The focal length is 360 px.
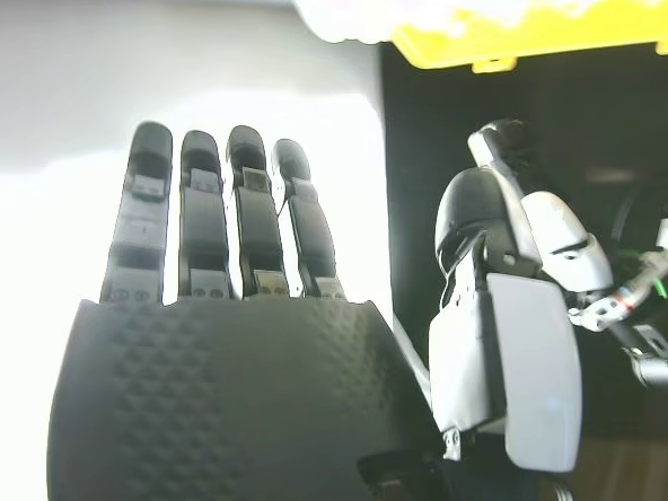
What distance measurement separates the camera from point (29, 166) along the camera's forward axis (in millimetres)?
270

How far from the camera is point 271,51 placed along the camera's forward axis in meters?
0.419

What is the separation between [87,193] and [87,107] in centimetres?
7.0

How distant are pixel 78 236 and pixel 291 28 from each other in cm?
33.6

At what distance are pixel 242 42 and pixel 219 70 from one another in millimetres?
46

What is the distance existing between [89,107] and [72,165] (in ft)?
0.163

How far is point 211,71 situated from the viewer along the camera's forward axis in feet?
1.210

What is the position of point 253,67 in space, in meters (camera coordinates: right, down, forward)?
(-0.090, -0.205, 0.404)

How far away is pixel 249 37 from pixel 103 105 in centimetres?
18.1

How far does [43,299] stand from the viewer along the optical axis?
28.3cm

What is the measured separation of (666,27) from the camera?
225mm

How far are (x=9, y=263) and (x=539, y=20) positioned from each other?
44.6 centimetres

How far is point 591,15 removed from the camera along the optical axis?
244 mm

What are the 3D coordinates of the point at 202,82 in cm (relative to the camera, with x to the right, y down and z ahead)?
(-13.3, -16.9, 36.4)

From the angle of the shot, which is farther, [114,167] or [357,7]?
[114,167]

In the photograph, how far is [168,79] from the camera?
338 millimetres

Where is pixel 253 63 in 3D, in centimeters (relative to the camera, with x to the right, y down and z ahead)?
(-9.0, -20.9, 40.4)

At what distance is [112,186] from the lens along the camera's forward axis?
0.313 metres

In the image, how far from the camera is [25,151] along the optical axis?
0.266 metres
